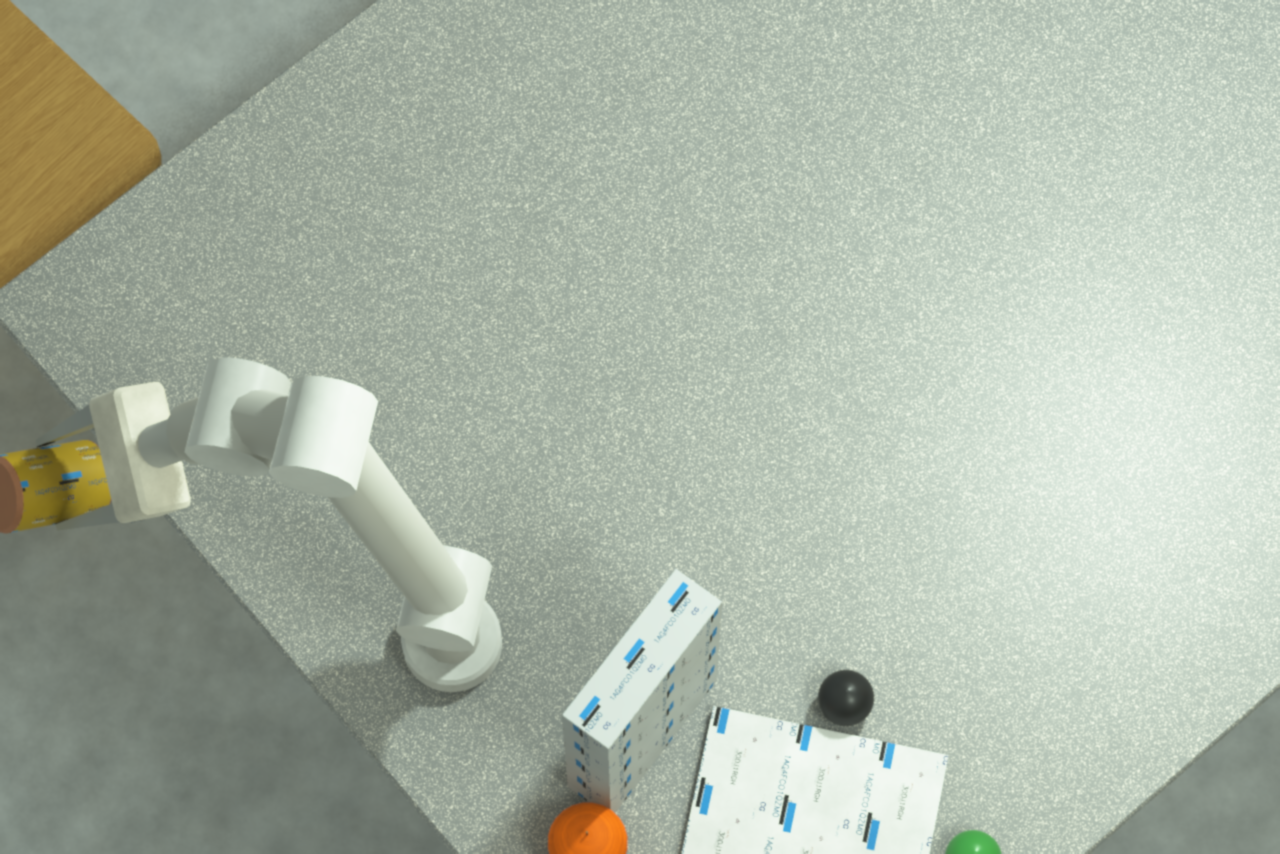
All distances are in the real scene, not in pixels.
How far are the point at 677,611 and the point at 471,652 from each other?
0.318 metres

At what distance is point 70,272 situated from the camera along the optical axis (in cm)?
398.1

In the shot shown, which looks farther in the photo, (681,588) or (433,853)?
(433,853)

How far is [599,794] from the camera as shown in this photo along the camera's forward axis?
372.8cm

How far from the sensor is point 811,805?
12.409 ft

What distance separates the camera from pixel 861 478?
390.7cm

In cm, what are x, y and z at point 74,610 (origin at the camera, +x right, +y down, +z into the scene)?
(-71.7, 23.3, 483.8)

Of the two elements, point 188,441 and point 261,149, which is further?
point 261,149

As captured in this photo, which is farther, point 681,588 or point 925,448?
point 925,448

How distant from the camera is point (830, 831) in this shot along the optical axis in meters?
3.774

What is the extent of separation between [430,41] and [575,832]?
35.17 inches

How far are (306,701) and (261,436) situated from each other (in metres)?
1.541

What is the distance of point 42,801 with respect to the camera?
187.35 inches

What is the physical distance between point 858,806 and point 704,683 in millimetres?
196

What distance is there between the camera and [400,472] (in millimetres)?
3910

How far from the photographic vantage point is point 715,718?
381.1cm

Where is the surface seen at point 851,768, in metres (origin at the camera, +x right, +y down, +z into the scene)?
(0.210, 0.340, 3.794)
